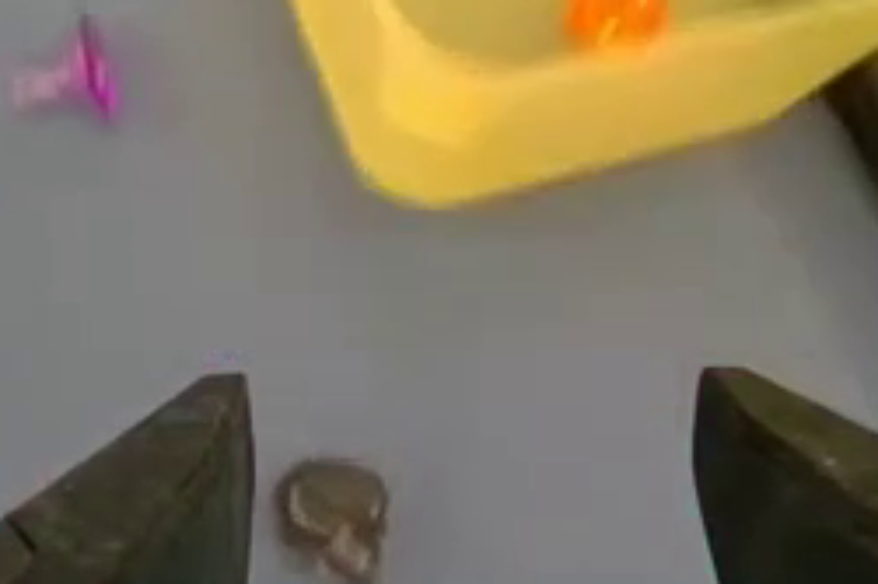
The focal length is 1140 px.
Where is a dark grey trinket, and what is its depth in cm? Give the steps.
Position in the image: (337, 512)
Edges: (324, 571), (336, 460)
Apparent size = √((336 - 324)² + (571 - 460)²) = 112 px
True size ≈ 2.0 cm
Distance = focal length · true size / apparent size = 1140 · 2.0 / 112 = 20.4 cm
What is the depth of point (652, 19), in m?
0.258
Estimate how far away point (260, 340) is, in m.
0.226
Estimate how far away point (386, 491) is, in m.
0.214
